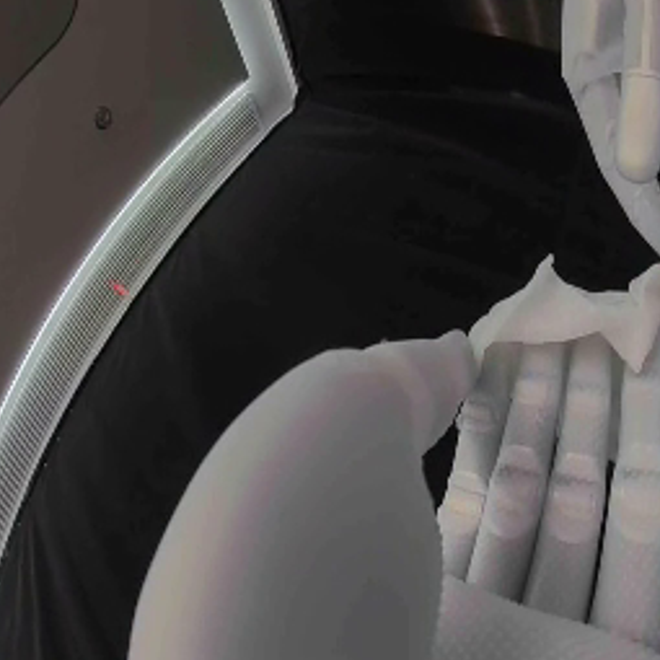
farther from camera (point x=115, y=286 vs point x=477, y=76) = point x=115, y=286
closer one (point x=394, y=200, point x=156, y=234) = point x=394, y=200
Euclidean point x=296, y=304–point x=115, y=286 = 78.5 centimeters
direct distance point x=218, y=133–point x=156, y=234 = 40.4 centimeters
camera range to point x=518, y=221 = 81.7 centimeters
point x=218, y=133 camera depth = 136.4 centimeters
point x=394, y=200 to point x=518, y=221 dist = 35.5 centimeters
